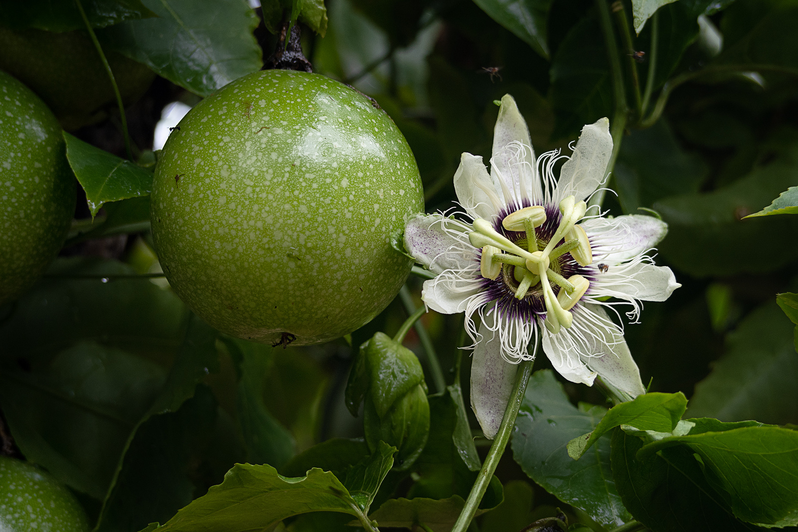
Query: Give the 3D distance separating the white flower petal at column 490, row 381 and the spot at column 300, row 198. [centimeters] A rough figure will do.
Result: 7
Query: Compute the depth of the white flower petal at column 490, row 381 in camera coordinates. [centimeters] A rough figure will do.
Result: 23
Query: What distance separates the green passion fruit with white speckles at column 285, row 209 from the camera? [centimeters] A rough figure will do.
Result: 21
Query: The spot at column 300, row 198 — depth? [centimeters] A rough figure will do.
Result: 21
